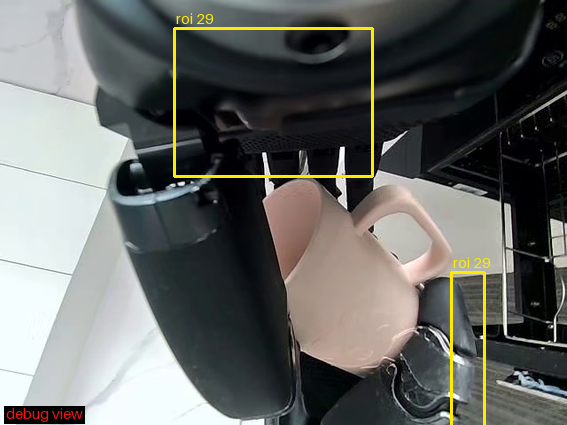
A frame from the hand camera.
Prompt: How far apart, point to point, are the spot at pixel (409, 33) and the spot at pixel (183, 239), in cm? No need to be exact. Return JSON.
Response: {"answer_cm": 5}

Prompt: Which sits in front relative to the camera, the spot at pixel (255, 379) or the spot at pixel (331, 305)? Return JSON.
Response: {"answer": "spot at pixel (255, 379)"}

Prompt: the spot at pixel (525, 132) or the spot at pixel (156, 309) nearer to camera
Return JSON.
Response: {"answer": "spot at pixel (156, 309)"}

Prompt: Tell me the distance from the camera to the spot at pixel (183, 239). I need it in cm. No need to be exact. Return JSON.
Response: {"answer_cm": 5}

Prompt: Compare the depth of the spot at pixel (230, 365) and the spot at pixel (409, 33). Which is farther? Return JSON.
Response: {"answer": "spot at pixel (230, 365)"}

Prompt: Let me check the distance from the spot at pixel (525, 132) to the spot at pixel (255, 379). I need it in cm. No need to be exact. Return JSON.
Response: {"answer_cm": 53}

